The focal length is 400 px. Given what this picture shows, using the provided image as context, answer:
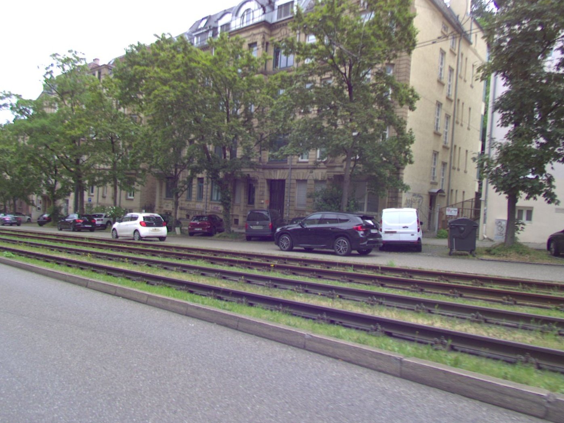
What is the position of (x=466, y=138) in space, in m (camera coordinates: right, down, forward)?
(14.76, -5.69, 32.64)

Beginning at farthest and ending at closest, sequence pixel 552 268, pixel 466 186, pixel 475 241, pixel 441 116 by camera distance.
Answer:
pixel 466 186 → pixel 441 116 → pixel 475 241 → pixel 552 268

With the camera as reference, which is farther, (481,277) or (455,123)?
(455,123)

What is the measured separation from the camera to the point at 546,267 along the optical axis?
12.0 metres

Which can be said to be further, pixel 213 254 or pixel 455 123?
pixel 455 123

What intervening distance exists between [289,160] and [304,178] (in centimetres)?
175

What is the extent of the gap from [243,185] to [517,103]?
846 inches

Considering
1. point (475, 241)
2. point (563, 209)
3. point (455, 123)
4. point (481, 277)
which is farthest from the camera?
point (455, 123)

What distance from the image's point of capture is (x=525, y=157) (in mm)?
13530

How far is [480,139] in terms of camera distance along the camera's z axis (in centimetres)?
3622

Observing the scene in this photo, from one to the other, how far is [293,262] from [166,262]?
344cm

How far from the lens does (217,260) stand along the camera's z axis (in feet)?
37.8

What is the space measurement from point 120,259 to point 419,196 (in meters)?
20.2

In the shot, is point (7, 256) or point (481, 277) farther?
point (7, 256)

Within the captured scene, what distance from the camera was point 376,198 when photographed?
82.2ft

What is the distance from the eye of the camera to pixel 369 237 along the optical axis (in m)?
14.1

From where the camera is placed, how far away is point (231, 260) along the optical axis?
1095 centimetres

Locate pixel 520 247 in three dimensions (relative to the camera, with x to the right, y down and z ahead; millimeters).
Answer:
(8418, 1216, 14453)

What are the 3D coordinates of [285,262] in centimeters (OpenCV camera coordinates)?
(10, 138, 1125)

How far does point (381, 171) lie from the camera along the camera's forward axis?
1903 centimetres

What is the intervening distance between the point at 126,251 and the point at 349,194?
1110cm

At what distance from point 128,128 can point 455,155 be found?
995 inches

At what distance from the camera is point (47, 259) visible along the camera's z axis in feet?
33.7
